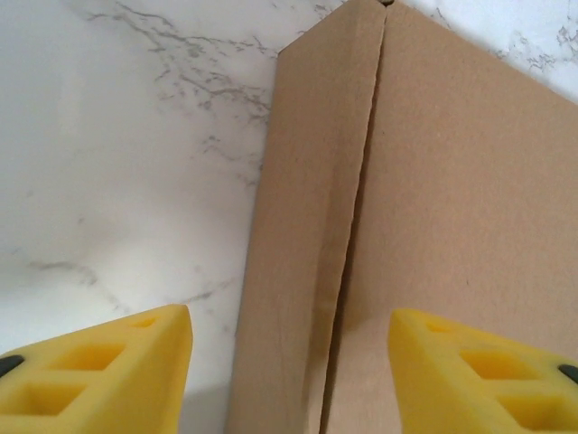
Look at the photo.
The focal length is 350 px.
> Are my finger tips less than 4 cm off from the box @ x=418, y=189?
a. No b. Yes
a.
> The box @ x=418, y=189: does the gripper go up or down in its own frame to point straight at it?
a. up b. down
a.
